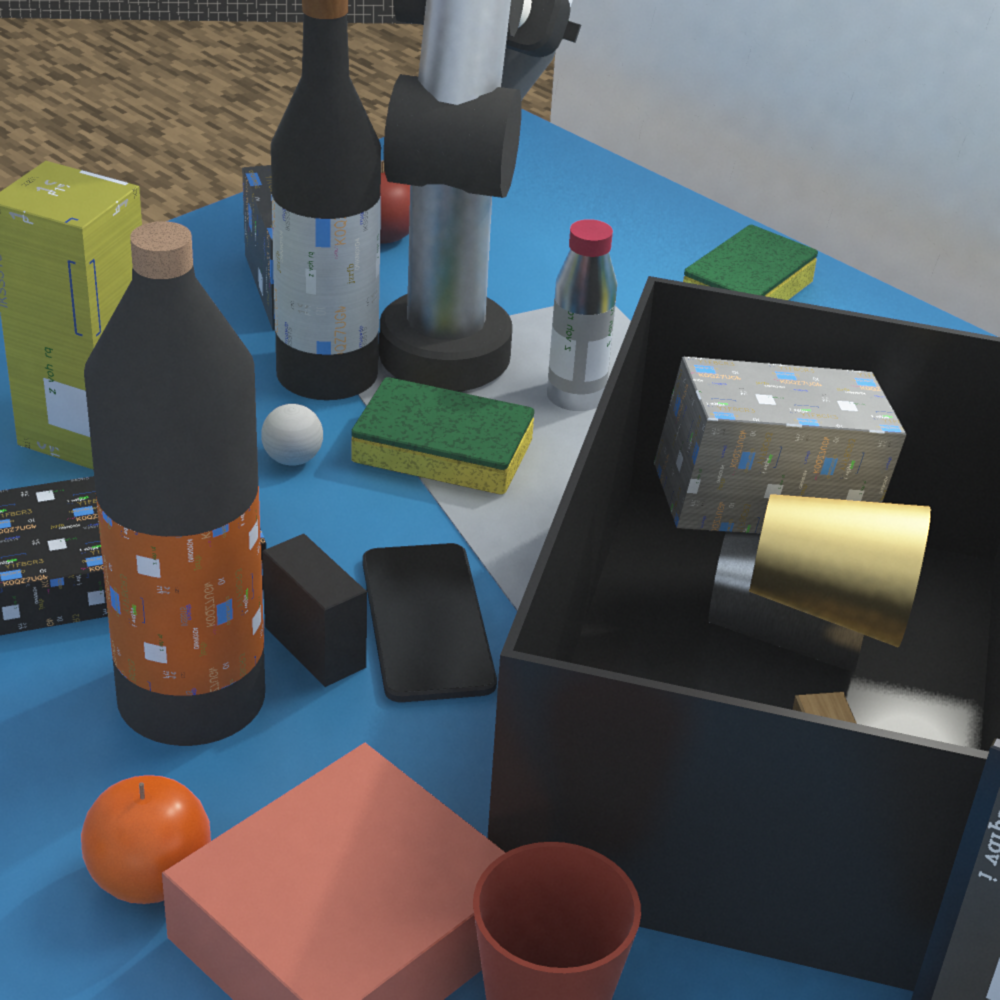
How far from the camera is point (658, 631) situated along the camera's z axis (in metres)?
1.17

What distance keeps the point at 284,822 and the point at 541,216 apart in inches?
30.51

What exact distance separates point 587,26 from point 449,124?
1.932 ft

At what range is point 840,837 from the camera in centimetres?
91.1

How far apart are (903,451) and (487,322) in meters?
0.34

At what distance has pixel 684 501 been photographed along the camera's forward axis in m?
1.10

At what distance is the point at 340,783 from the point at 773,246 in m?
0.71

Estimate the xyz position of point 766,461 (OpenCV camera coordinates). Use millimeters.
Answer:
(156, -23, 1090)

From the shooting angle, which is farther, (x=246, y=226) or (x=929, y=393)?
(x=246, y=226)

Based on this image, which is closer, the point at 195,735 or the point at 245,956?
the point at 245,956

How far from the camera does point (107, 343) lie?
3.100 feet

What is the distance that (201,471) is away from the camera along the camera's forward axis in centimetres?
96.3

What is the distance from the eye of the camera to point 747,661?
1.15 metres

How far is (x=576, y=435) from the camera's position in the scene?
1343 mm

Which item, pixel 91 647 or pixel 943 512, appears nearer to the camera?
pixel 91 647

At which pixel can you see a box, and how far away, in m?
[771, 440], 1.082 m

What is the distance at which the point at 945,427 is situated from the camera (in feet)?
3.93

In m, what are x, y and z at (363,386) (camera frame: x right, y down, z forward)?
(-0.101, -0.084, 1.370)
